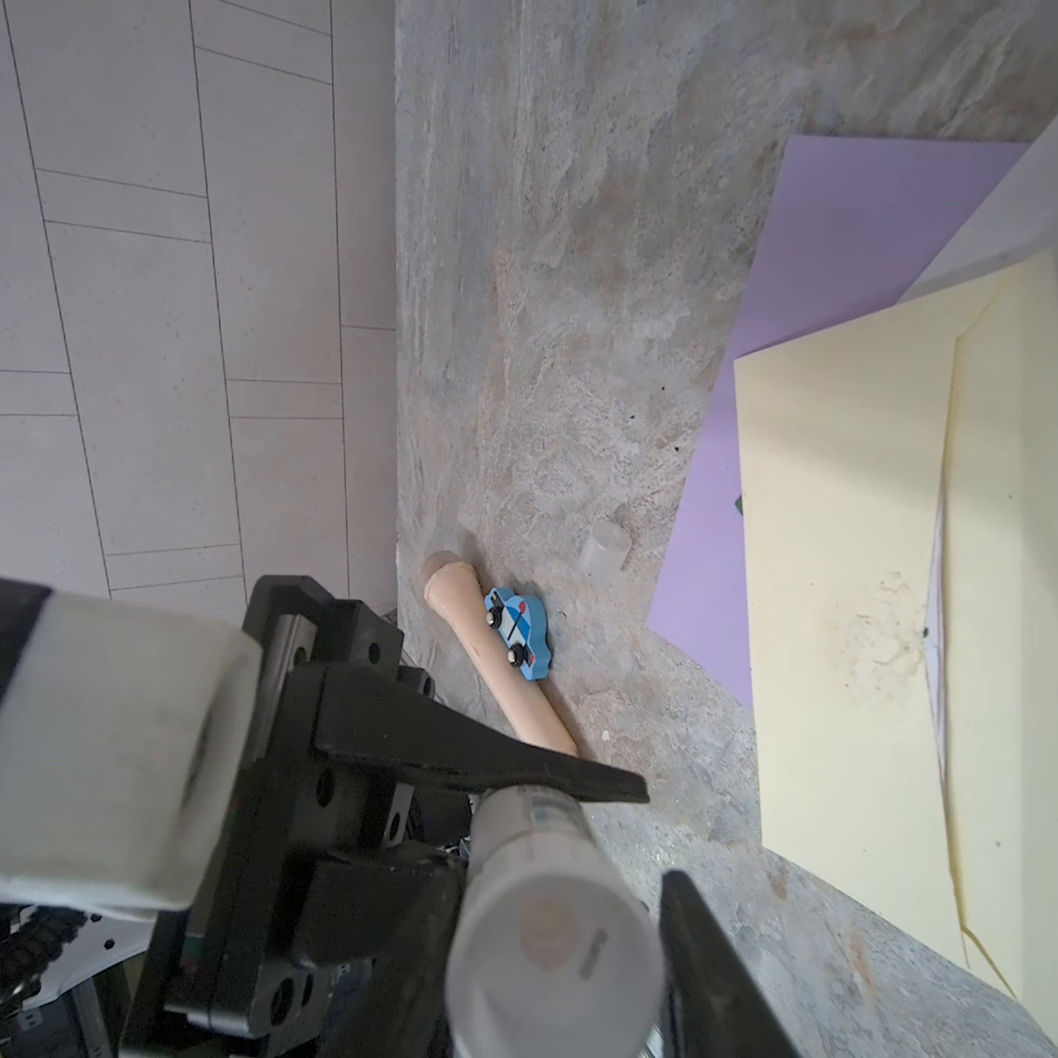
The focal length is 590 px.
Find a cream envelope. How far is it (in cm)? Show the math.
Position in the image: (913, 409)
Edge pixels: (925, 296), (970, 970)
Size in the image = √((970 - 925)² + (970 - 296)²) = 676 px
True size ≈ 21.8 cm
Depth = focal length × true size / size in the image = 590 × 21.8 / 676 = 19.0 cm
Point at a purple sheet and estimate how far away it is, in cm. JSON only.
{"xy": [872, 204], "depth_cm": 21.4}
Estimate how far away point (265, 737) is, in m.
0.135
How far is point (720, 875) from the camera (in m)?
0.321
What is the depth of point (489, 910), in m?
0.077
